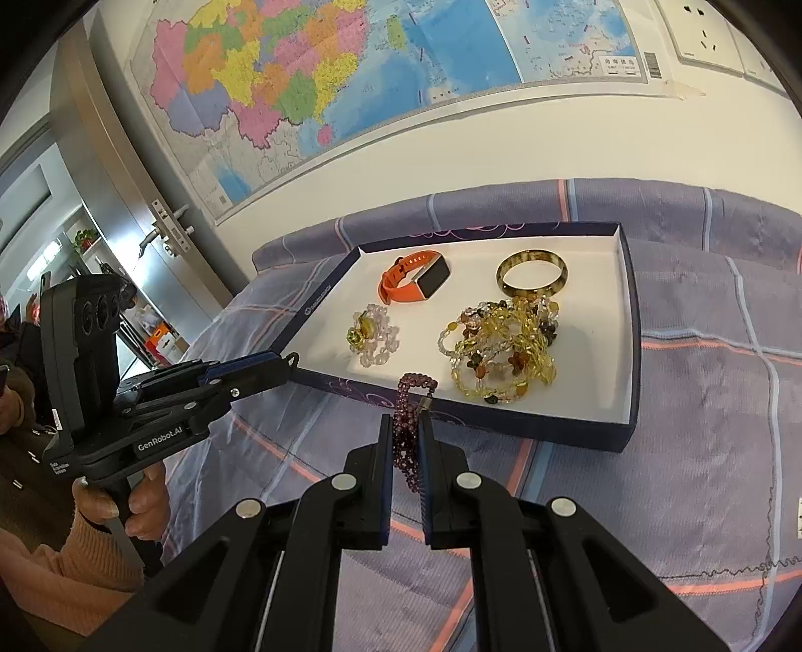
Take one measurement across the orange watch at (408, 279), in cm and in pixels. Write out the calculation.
Physical span ≈ 7.1 cm
Edges: (378, 290), (448, 267)
Apparent span = √((448 - 378)² + (290 - 267)²) = 74 px
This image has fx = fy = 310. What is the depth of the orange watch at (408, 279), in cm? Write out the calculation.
Distance = focal length × physical span / apparent span = 310 × 7.1 / 74 = 29.7 cm
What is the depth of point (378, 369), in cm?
24.4
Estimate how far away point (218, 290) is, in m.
0.683
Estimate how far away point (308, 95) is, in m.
0.303
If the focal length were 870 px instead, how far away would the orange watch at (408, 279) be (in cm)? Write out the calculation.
Distance = focal length × physical span / apparent span = 870 × 7.1 / 74 = 83.5 cm
